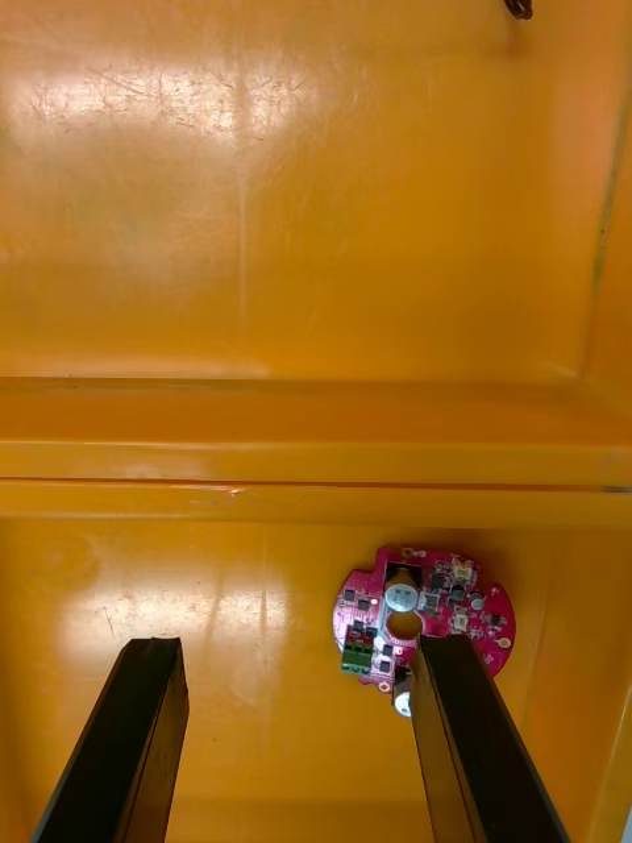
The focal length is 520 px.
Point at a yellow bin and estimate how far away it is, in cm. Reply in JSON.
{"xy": [236, 314], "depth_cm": 22.7}
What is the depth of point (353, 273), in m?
0.222
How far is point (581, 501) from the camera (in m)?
0.180
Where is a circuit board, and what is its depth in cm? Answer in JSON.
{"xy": [378, 622], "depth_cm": 26.6}
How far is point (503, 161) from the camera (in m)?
0.207
